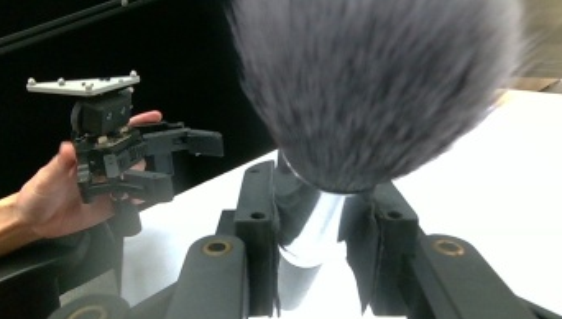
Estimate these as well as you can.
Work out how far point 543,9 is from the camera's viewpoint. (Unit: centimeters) approx. 134.9 centimeters
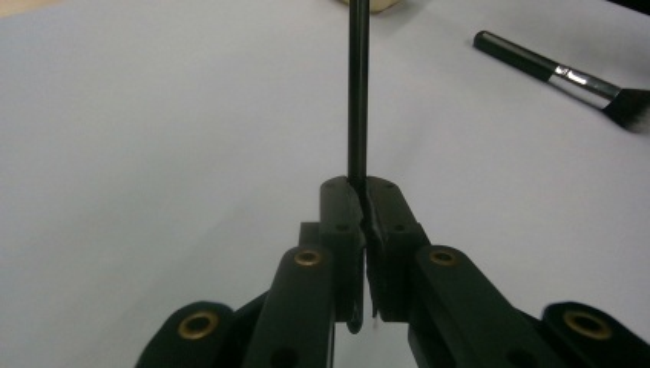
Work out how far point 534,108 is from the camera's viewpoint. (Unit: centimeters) approx. 27.9 centimeters
